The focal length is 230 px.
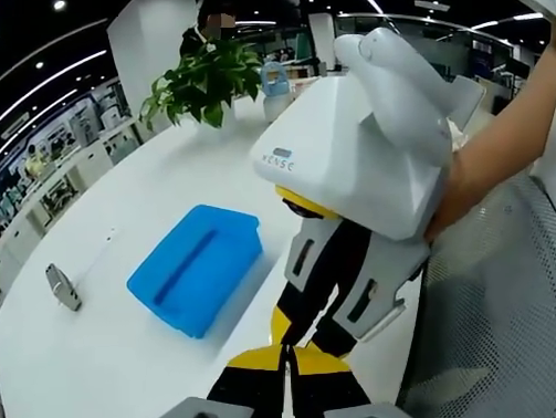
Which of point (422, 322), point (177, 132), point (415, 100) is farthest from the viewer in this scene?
point (177, 132)

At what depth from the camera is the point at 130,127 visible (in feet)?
9.59

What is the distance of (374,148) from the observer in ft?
0.22

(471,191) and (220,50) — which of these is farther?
(220,50)

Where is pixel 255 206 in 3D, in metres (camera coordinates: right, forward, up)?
(-0.039, 0.406, 0.005)

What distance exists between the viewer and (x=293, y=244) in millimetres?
161

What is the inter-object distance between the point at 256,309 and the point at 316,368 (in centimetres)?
19.0

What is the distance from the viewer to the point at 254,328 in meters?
0.23

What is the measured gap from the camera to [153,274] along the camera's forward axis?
0.28 m

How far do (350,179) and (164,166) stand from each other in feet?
2.35

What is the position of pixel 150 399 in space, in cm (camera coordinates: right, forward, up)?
(-15.4, 17.1, -21.4)

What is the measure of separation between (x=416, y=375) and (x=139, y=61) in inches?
138.11

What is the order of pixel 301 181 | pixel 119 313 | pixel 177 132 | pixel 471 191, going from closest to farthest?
pixel 301 181, pixel 471 191, pixel 119 313, pixel 177 132

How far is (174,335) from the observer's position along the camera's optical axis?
0.784 ft

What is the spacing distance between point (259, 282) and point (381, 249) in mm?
203

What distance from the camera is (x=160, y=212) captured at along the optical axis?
0.46m

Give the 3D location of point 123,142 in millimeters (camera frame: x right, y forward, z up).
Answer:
(-2463, 3014, 1122)

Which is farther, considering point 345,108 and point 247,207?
point 247,207

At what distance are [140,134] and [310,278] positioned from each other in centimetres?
374.1

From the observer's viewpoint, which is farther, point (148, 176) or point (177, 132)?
point (177, 132)

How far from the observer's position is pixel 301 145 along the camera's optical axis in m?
0.07

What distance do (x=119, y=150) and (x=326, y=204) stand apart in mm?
3750

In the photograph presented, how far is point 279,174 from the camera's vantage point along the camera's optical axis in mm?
79
